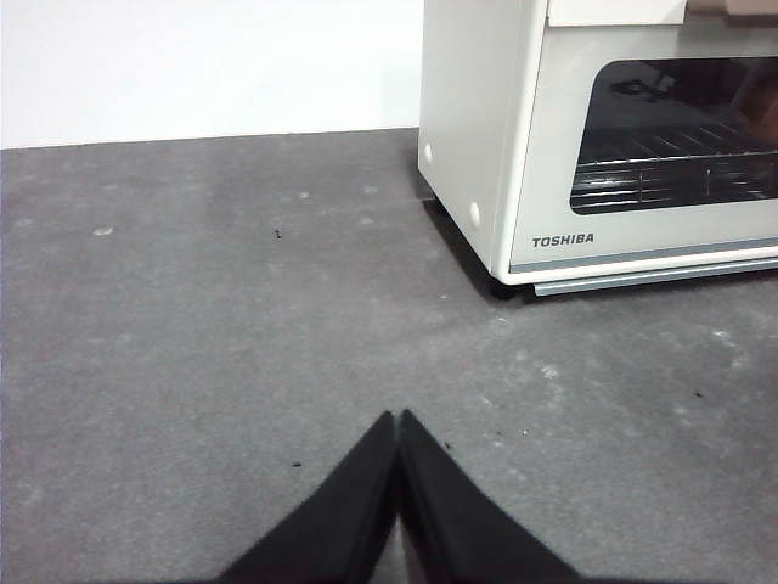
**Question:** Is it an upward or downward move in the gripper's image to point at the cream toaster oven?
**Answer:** up

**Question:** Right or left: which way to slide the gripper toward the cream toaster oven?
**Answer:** right

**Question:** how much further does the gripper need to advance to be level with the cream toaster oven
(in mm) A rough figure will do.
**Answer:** 217 millimeters

